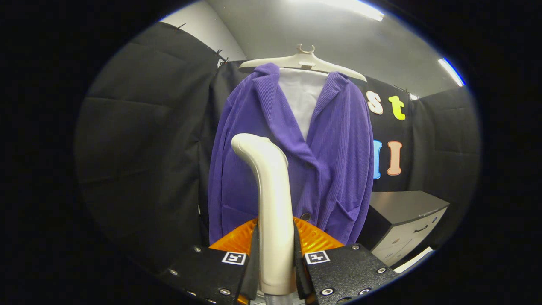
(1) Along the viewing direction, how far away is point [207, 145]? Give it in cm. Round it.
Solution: 75
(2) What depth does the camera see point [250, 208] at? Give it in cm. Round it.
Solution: 25
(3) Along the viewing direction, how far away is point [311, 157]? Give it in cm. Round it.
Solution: 24
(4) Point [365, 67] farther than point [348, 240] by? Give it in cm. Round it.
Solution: 151
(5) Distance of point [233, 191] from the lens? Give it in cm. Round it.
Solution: 26
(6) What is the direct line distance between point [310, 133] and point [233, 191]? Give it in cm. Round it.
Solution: 20
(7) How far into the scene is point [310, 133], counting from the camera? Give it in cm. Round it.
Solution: 27
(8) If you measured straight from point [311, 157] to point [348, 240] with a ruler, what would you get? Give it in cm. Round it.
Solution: 30
